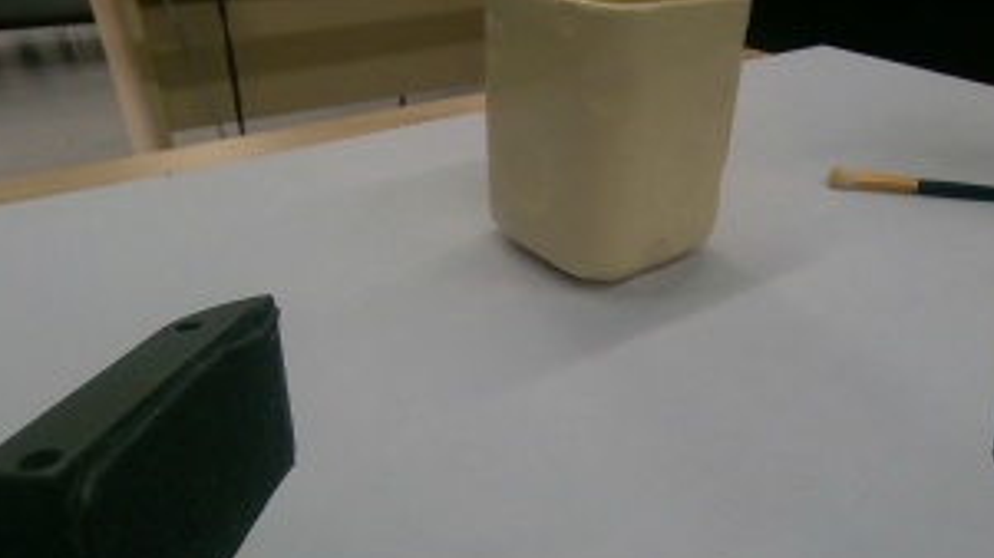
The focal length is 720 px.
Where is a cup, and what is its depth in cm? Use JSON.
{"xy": [612, 123], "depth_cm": 25.6}
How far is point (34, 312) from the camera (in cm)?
27.4
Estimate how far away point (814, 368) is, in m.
0.261
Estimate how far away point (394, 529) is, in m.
0.193
